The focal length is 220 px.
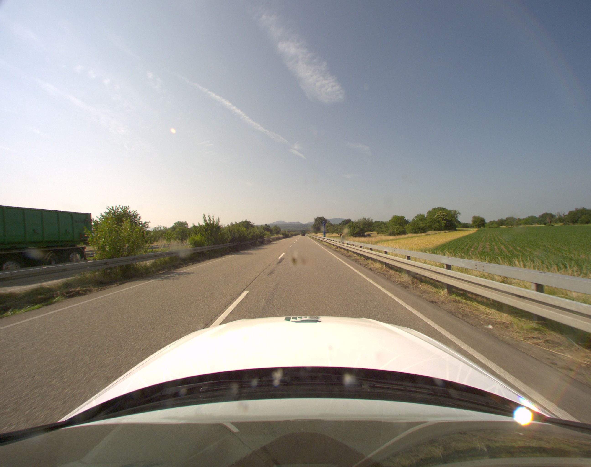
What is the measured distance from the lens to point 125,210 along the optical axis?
54.2 meters

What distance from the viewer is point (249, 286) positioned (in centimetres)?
648

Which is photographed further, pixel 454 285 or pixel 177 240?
pixel 177 240

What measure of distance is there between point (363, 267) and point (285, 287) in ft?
15.1

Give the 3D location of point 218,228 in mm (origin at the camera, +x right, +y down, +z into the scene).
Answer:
(-6557, -275, 17818)

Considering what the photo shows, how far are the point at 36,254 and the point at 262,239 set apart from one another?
26.5 m

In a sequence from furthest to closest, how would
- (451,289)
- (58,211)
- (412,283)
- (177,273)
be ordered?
(58,211) > (177,273) > (412,283) > (451,289)

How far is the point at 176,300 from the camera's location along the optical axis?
519 cm

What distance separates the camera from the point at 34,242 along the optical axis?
443 inches

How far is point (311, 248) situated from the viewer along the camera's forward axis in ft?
72.0

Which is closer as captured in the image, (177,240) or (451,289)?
(451,289)

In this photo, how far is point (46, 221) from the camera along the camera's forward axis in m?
11.8

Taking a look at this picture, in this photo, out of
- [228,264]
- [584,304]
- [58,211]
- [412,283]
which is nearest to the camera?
[584,304]

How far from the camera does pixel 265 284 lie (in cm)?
675

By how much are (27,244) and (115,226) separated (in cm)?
750

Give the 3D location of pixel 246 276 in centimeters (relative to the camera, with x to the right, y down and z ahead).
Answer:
(-190, 157, 795)

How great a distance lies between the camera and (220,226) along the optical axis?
17.9 m

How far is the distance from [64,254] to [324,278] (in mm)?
15178

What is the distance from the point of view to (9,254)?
33.3ft

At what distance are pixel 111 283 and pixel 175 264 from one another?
429 centimetres

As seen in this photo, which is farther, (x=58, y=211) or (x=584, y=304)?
(x=58, y=211)

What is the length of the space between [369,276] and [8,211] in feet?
53.8

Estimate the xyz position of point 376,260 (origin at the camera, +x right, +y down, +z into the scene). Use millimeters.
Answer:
(3784, 1360, 10854)
